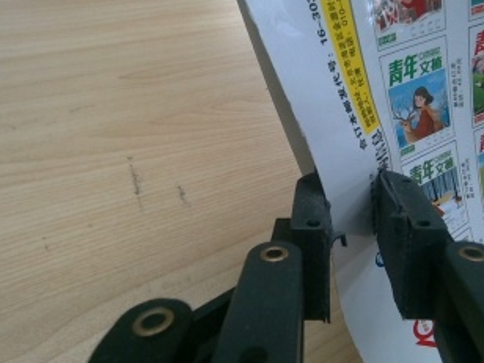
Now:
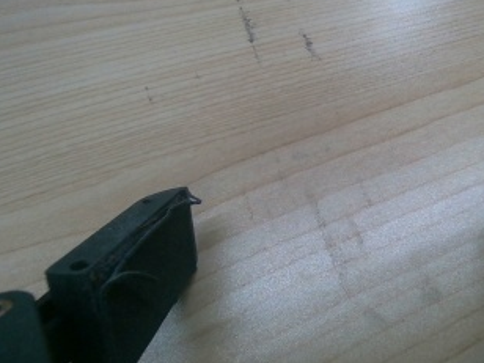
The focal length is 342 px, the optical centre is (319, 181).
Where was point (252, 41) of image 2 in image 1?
[137, 193]
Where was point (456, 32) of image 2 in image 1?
[290, 180]
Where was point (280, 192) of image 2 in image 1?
hidden
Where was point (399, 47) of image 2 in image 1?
[249, 194]
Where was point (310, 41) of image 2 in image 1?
[183, 192]
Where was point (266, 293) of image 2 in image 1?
out of view
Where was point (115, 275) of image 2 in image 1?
on the gripper
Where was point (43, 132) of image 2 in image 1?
out of view
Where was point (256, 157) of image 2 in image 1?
[133, 290]
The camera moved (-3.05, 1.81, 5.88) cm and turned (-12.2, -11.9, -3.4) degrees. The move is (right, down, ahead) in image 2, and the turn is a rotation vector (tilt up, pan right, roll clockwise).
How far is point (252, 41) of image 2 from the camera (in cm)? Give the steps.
Match in image 1: (137, 193)
Lens distortion: small
Corrected for the turn = (137, 193) rotated by (12.2, 11.9, 3.4) degrees = (220, 113)
Shift in y = 113 - 41 = 72 px
Pixels from centre = 113 - 181 = -68 px
Depth = (focal length * move down - pixels from centre * move ahead) / shift = (342 * 1.81 - (-68) * 5.88) / 72 = (619.02 - (-399.84)) / 72 = 1018.86 / 72 = 14.2 cm
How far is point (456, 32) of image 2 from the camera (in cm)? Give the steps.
Match in image 1: (290, 180)
Lens distortion: small
Corrected for the turn = (290, 180) rotated by (12.2, 11.9, 3.4) degrees = (364, 106)
Shift in x = 364 - 456 = -92 px
Pixels from centre = 364 - 319 = 45 px
Depth = (focal length * move right - pixels from centre * move ahead) / shift = (342 * (-3.05) - 45 * 5.88) / (-92) = (-1043.1 - 264.6) / (-92) = -1307.7 / (-92) = 14.2 cm
